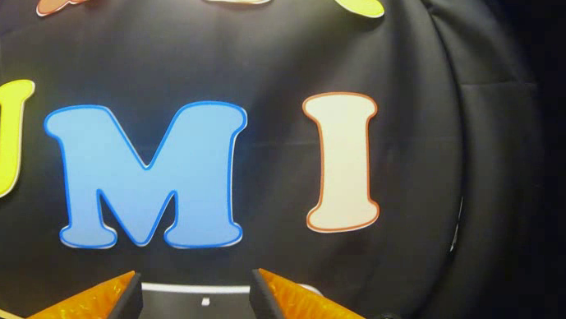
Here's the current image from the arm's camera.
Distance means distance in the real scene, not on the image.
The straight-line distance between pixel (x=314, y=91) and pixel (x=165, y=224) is 400 millimetres.
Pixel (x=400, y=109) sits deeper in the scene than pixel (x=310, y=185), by 87 millimetres.
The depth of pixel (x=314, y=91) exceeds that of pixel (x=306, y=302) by 424 millimetres.
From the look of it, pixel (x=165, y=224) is 401 millimetres from the camera.
